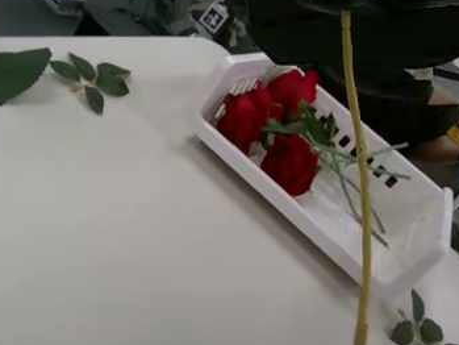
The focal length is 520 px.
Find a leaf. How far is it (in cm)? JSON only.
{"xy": [3, 78], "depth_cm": 55.2}
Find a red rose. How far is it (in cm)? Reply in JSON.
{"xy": [295, 166], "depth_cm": 68.1}
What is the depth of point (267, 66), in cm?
80.6
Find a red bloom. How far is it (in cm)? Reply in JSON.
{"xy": [288, 90], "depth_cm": 80.8}
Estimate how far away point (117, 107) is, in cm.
66.9
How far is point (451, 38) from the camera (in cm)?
18.4
